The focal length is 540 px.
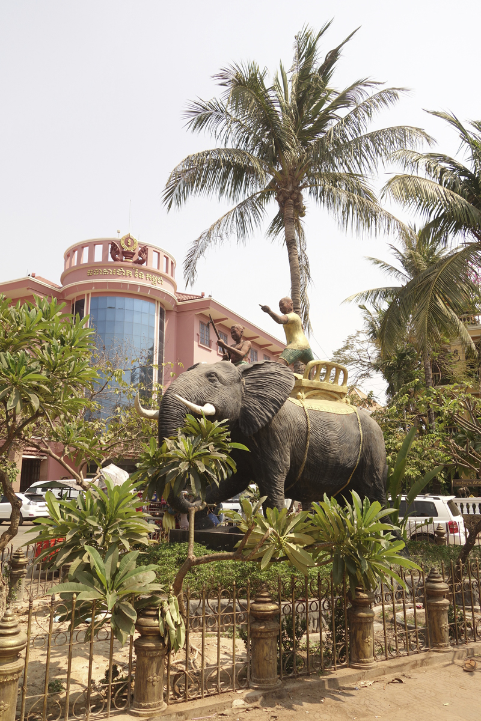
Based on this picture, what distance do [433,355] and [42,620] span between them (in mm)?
14596

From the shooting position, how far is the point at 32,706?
3.07m

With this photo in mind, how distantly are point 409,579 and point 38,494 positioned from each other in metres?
14.1

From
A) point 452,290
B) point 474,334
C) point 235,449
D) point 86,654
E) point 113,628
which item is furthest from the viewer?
point 474,334

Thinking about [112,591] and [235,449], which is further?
[235,449]

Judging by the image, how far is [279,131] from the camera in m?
11.5

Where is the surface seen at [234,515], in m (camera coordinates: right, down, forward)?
(-0.05, 1.22, 4.26)

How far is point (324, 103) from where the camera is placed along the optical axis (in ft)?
40.4

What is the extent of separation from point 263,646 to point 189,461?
4.72ft

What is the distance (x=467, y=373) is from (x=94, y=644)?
754 inches

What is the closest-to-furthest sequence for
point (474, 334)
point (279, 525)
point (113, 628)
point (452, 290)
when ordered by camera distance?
point (113, 628), point (279, 525), point (452, 290), point (474, 334)

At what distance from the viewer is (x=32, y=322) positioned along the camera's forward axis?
449cm

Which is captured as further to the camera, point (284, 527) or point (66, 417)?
point (66, 417)

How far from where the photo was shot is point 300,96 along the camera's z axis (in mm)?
12266

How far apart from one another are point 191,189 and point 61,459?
7083 mm

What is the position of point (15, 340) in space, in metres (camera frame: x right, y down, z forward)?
(-1.83, -0.16, 4.39)

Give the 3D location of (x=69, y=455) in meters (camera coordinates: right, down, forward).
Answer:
(-2.05, 1.14, 6.48)

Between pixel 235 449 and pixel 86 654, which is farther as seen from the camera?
pixel 235 449

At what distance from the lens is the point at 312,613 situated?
539cm

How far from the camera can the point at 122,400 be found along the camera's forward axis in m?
22.5

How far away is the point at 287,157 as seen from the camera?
38.8 ft

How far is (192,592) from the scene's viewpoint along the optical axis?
17.3 feet

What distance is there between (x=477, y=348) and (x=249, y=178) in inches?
468
